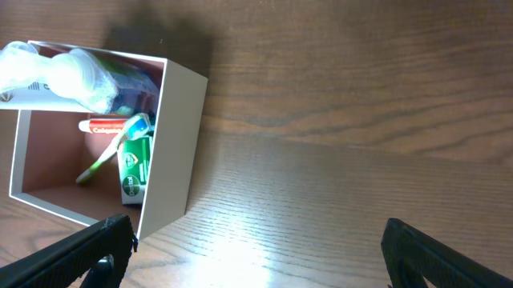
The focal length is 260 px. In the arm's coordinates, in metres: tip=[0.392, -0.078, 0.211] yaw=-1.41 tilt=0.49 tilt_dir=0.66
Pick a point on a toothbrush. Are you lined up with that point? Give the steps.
Toothbrush: pixel (136, 127)
Where the gripper would land: (301, 172)
Offset right in the image ≈ -0.191 m
Offset up in the image ≈ 0.052 m
Image right, in the arm's axes = (cos(yaw), sin(yaw)) = (cos(-1.41), sin(-1.41)) = (0.160, -0.987)
Image up, in the arm's axes = (-sin(yaw), cos(yaw)) = (0.987, 0.160)
Move = offset right × image right + offset up × image up = -0.191 × (0.160, -0.987) + 0.052 × (0.987, 0.160) = (0.021, 0.197) m
Target = tip + move = (0.392, -0.078) + (0.021, 0.197) = (0.413, 0.119) m
Distance to move = √(0.021² + 0.197²) = 0.198 m
Lined up (within 0.02 m)? 0.198 ≥ 0.02, so no
